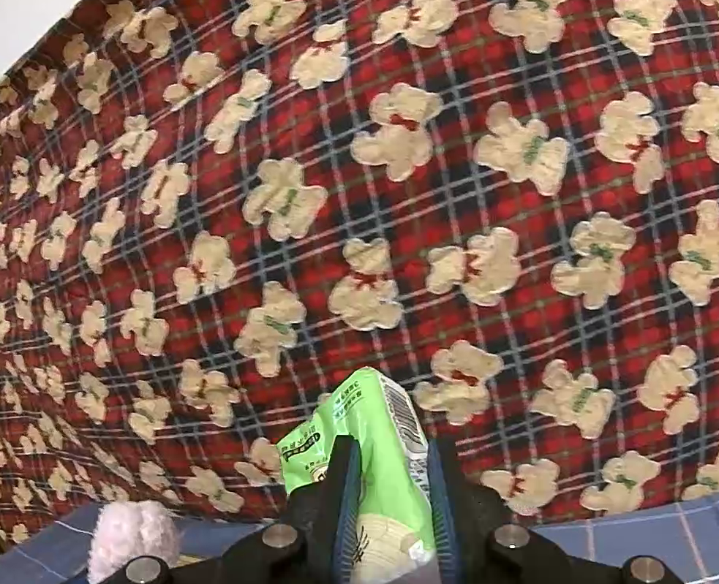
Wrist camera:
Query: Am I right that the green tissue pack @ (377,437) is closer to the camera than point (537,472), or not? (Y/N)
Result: Y
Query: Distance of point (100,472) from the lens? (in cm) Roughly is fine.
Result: about 57 centimetres
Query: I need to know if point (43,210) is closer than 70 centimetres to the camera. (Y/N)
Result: Y
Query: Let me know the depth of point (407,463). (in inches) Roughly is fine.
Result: about 5 inches
